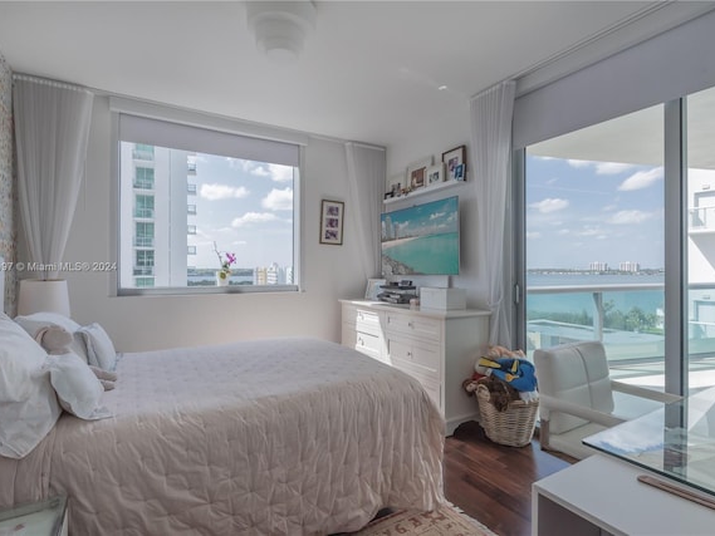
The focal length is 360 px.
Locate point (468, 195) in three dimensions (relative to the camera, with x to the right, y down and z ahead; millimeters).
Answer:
(958, -631, 3123)

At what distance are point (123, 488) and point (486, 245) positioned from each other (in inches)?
102

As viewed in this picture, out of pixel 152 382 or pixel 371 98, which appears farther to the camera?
pixel 371 98

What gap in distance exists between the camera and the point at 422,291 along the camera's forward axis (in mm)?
3009

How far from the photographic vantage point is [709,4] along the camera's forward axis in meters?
1.75

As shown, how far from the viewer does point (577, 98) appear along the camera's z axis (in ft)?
7.76

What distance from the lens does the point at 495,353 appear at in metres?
2.66

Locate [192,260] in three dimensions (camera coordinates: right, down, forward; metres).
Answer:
(-1.56, -0.07, 3.44)

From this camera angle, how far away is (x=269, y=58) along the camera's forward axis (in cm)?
205

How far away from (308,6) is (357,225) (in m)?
2.40

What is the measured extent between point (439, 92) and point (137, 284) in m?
3.04

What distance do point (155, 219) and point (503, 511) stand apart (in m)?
3.39

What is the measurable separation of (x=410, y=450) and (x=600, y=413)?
0.82 metres

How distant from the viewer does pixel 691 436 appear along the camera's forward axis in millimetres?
1281

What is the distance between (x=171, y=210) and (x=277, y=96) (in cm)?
144

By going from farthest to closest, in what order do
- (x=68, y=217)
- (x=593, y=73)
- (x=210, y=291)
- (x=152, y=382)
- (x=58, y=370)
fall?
1. (x=210, y=291)
2. (x=68, y=217)
3. (x=593, y=73)
4. (x=152, y=382)
5. (x=58, y=370)

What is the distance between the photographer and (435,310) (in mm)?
2852

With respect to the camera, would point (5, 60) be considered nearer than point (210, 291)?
Yes

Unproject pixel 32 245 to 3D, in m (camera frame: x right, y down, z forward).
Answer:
(-2.36, -0.16, 2.62)

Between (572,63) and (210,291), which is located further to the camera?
(210,291)

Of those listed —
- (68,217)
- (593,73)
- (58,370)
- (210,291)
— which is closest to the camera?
(58,370)

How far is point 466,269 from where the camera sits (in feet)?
10.4

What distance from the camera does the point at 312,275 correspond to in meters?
3.89
